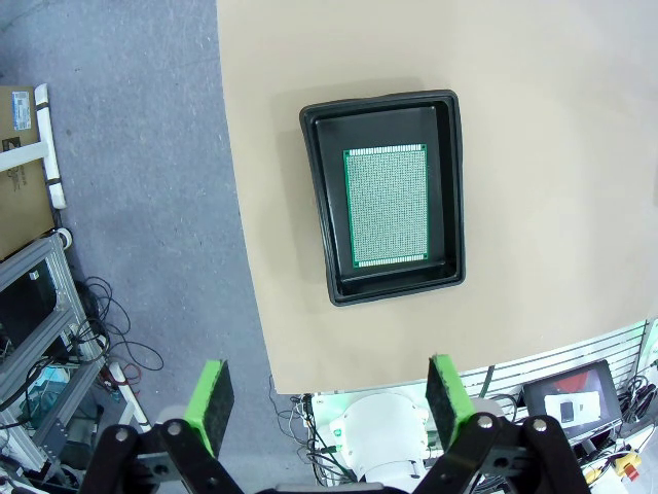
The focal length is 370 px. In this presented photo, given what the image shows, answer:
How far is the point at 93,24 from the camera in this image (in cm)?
93.2

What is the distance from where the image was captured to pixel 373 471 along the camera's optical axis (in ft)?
1.611

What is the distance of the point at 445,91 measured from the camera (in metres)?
0.289

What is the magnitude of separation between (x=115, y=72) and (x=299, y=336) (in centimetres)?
116.4

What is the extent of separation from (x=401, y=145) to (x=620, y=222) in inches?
12.87

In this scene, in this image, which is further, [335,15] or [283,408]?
[283,408]

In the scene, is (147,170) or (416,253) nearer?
(416,253)

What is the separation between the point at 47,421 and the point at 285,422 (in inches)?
42.84

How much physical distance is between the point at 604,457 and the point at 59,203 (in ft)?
6.740

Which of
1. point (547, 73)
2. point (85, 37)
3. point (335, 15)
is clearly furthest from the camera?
point (85, 37)

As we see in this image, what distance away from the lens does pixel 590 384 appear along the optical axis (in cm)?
63.6

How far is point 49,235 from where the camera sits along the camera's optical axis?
1.104 metres

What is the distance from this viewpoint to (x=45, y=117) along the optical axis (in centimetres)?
101.1

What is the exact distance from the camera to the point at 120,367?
4.823ft

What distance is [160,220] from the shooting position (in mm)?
1235

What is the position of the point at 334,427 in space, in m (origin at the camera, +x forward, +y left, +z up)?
(0.625, -0.010, -0.321)

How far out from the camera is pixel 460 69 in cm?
30.9

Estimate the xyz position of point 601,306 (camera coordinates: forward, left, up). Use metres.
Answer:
(0.430, -0.395, -0.079)

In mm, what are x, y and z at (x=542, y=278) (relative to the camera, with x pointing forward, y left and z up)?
(403, -261, -33)

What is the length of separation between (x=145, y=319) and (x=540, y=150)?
1490mm

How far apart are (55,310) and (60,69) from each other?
897mm

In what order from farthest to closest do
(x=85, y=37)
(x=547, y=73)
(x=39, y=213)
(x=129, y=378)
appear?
(x=129, y=378) > (x=39, y=213) > (x=85, y=37) > (x=547, y=73)
